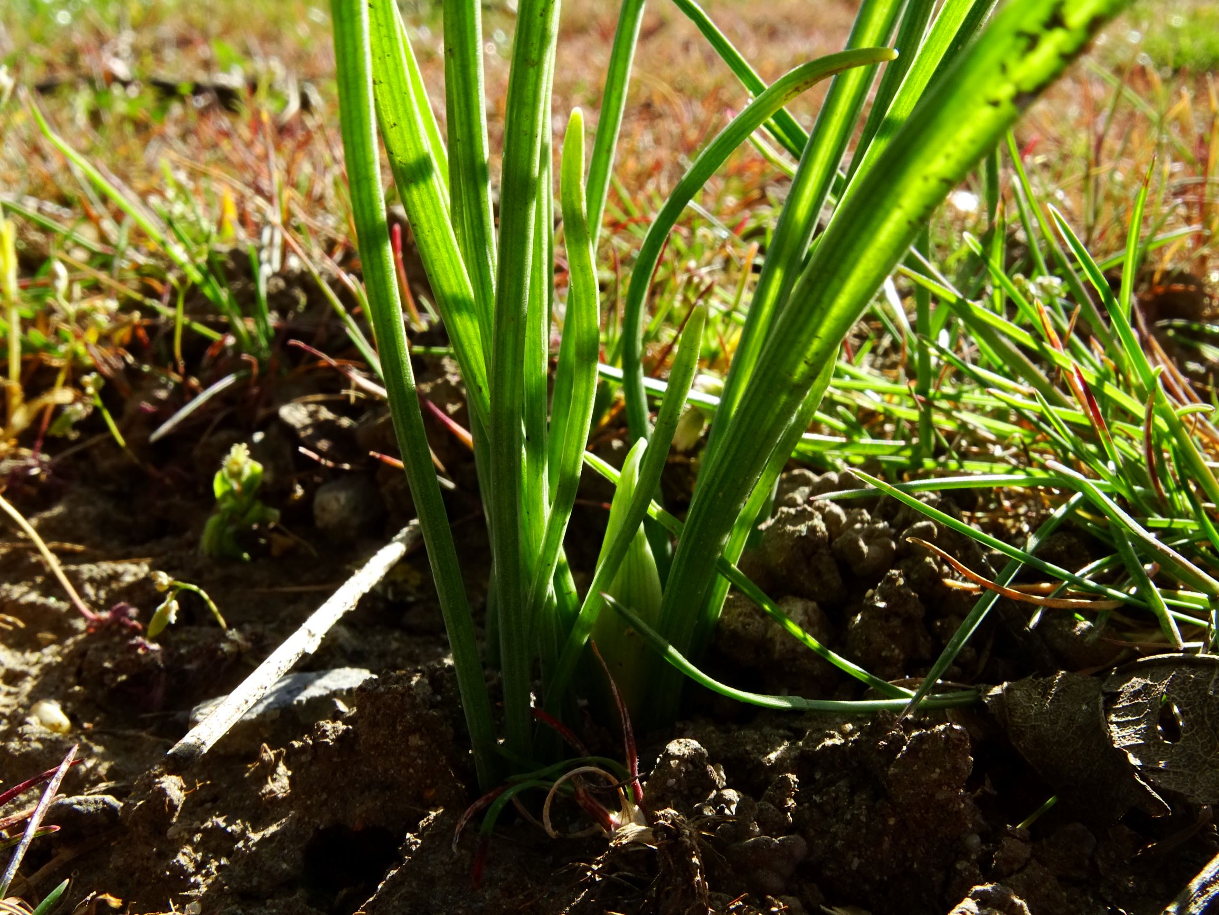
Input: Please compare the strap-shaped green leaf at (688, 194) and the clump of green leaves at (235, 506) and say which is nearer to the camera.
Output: The strap-shaped green leaf.
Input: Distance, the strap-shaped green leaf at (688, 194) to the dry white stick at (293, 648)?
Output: 11.1 cm.
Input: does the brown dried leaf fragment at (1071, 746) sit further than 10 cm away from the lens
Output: Yep.
